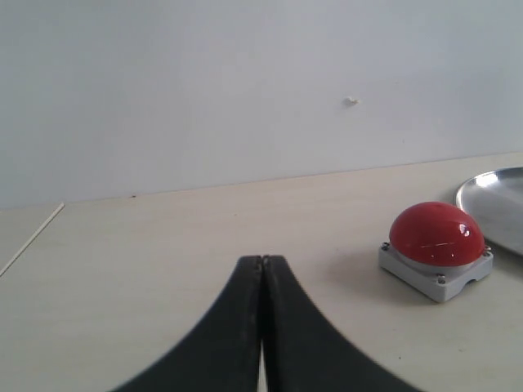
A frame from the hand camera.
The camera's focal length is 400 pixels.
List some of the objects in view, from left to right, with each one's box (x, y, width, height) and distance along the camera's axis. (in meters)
1. red dome push button: [378, 202, 116, 100], 0.397 m
2. silver metal plate: [455, 167, 68, 89], 0.568 m

